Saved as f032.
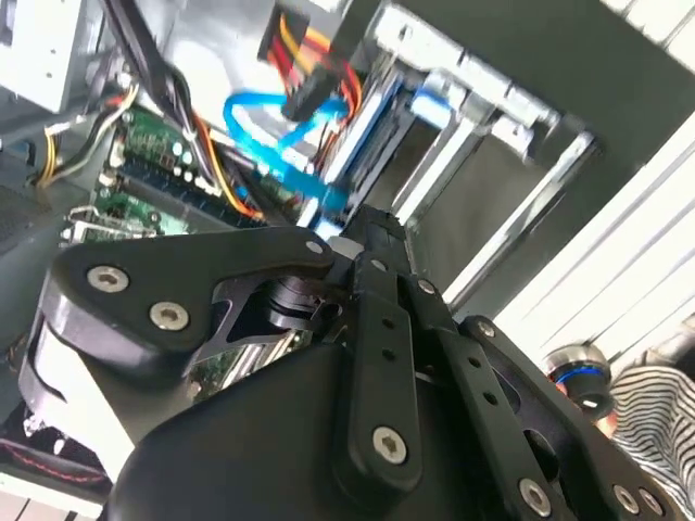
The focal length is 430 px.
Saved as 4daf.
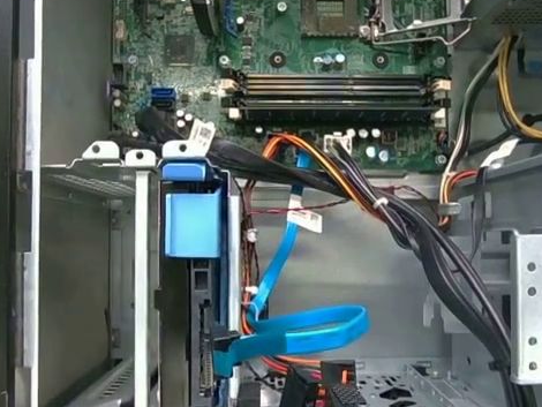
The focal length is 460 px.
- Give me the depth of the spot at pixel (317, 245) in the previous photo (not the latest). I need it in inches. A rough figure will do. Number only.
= 5
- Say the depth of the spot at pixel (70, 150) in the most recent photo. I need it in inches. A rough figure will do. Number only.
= 10
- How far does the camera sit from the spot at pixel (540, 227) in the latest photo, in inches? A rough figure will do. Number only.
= 9
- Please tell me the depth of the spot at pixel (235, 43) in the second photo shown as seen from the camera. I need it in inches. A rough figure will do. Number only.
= 13
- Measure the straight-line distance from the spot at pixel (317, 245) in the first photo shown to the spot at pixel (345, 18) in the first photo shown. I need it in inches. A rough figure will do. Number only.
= 4
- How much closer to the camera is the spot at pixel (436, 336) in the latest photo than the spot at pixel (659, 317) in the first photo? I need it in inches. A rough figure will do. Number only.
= 3
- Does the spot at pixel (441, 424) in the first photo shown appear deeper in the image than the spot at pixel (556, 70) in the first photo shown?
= Nope
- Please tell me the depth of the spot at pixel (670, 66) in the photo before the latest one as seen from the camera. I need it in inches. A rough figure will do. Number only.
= 6
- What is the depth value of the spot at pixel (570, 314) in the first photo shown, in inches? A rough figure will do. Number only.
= 17
